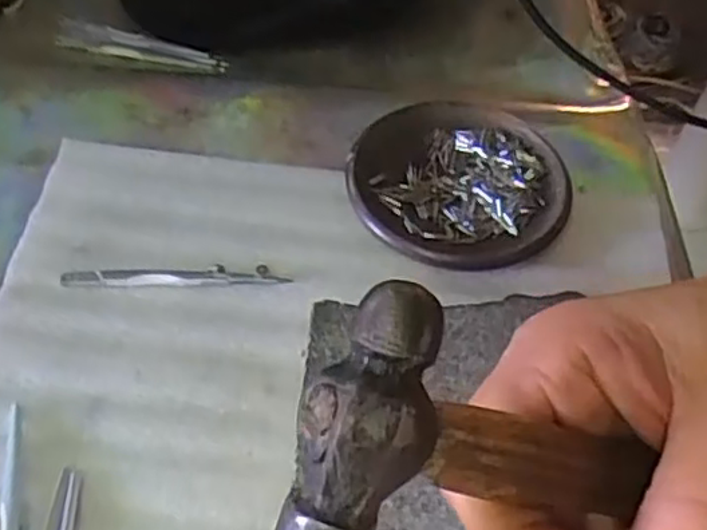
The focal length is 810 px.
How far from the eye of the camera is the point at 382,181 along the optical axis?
16.77 inches

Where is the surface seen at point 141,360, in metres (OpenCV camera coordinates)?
(-0.096, 0.044, 0.367)

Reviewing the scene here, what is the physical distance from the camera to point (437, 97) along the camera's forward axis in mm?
472

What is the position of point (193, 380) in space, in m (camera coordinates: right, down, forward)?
(-0.072, 0.052, 0.362)

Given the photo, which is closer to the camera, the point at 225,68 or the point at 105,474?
the point at 105,474

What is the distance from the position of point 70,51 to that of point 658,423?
17.92 inches

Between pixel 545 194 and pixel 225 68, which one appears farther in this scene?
pixel 225 68

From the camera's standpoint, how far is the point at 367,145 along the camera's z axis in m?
0.431

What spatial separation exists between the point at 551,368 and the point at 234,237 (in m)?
0.250

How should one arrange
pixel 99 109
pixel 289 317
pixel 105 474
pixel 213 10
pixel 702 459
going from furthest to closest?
pixel 213 10, pixel 99 109, pixel 289 317, pixel 105 474, pixel 702 459

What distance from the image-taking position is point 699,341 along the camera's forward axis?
0.190 meters

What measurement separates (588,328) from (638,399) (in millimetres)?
20

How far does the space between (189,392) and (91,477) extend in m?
0.053

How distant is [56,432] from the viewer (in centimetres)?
34.3

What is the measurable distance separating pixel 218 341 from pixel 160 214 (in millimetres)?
84

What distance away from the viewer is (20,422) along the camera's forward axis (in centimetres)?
34.5

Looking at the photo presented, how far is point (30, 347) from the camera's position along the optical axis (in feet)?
1.204

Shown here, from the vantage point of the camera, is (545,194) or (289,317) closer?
(289,317)

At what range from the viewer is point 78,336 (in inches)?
14.66

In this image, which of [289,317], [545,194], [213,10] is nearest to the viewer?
[289,317]

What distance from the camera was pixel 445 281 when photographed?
0.390 meters

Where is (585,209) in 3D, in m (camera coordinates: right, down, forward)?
(0.124, -0.030, 0.429)
